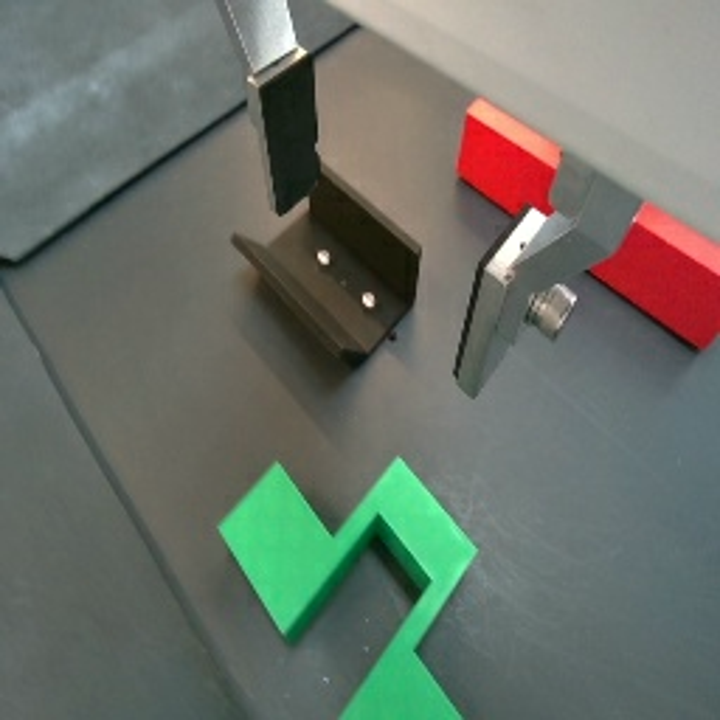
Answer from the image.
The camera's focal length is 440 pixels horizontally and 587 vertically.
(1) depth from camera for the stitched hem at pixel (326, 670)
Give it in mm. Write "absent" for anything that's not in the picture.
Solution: absent
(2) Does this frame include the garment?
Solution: no
